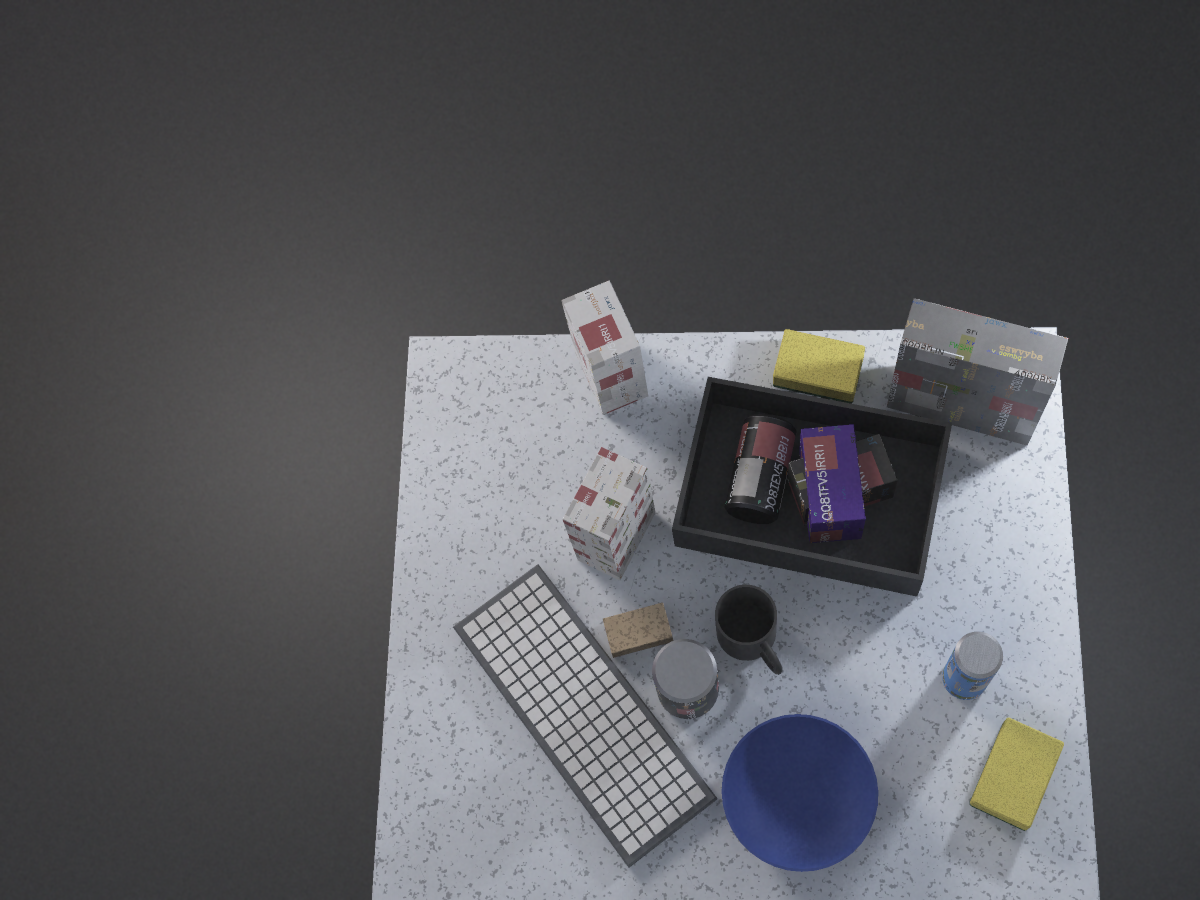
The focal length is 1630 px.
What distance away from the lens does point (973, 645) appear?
1.809 metres

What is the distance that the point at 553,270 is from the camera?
3079 mm

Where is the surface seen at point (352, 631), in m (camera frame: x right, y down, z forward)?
(-0.436, 0.320, 2.878)

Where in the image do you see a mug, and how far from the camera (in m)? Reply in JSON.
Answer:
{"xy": [748, 625], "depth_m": 1.971}

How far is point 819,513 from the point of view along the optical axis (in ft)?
6.313

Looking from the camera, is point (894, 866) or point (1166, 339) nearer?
point (894, 866)

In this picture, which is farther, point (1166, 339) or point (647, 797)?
point (1166, 339)

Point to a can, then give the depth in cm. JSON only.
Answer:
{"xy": [686, 678], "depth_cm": 184.9}

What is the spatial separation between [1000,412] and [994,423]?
3.9 cm

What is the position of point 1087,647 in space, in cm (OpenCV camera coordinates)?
(82.3, 33.3, 275.6)

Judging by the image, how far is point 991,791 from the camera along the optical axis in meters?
1.855

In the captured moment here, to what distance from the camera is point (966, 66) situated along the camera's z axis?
10.324ft

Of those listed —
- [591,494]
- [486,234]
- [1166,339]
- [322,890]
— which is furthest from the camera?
[486,234]

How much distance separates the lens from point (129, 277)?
315.4cm

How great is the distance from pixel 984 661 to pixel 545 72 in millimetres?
1808

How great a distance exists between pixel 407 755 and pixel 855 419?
0.680m

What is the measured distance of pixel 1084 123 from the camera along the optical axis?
10.118 ft

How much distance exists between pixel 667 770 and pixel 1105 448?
130.9cm

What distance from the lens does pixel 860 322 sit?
2.989m
